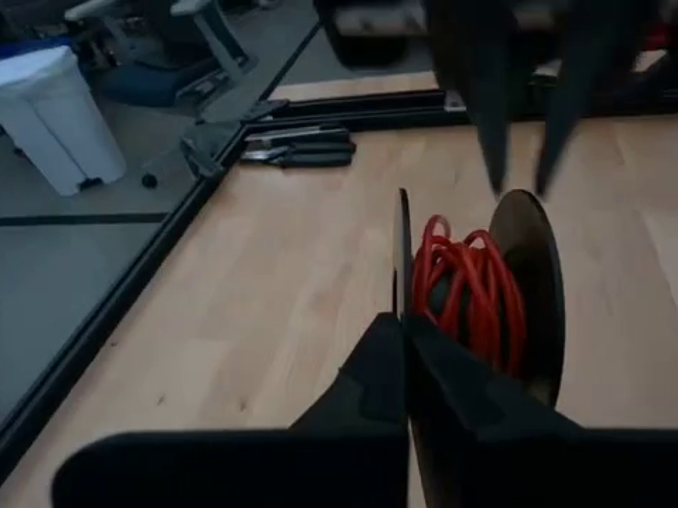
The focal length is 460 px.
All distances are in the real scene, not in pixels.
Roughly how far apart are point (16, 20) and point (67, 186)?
1155 millimetres

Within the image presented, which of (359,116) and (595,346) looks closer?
(595,346)

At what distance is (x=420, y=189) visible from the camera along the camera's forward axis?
495 mm

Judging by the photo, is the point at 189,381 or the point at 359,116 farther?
the point at 359,116

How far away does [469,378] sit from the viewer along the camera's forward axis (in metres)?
0.071

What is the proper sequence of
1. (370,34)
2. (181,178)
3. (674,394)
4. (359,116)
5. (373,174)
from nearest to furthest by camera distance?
(370,34) → (674,394) → (373,174) → (359,116) → (181,178)

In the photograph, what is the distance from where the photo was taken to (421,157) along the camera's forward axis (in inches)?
21.37

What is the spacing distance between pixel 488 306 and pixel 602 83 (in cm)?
12.4

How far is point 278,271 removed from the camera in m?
0.447

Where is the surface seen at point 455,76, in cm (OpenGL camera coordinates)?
(4.9, 7.4, -18.8)

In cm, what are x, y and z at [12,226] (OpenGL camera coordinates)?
(-157.4, 13.2, -228.4)

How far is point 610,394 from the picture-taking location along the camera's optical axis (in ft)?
0.936

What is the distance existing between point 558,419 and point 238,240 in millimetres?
463

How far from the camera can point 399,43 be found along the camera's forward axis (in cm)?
21.1

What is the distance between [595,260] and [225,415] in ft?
1.054

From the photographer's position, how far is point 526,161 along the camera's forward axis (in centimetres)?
48.9

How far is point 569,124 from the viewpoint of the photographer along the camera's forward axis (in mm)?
149

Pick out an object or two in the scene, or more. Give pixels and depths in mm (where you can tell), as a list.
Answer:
- black spool [533, 295]: 118 mm
- thin red cord [473, 287]
